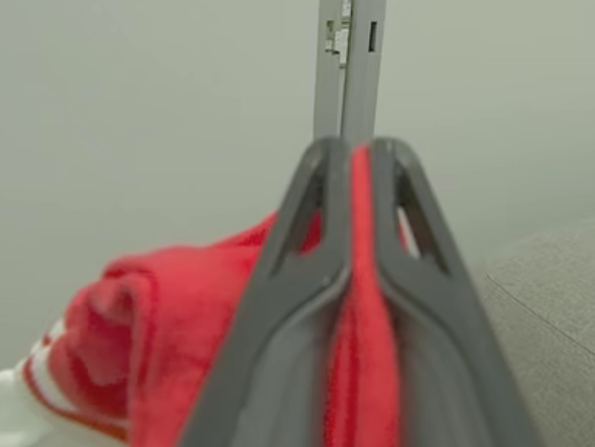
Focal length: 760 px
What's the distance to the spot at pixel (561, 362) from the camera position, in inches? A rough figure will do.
23 inches.

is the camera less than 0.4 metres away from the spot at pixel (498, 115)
No.

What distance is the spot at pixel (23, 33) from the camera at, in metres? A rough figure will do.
0.67 metres.

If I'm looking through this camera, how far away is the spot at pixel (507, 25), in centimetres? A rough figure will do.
91 centimetres.

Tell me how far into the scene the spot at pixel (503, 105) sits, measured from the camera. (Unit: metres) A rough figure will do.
0.96 metres.

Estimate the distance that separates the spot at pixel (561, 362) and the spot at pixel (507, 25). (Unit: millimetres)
488 millimetres.

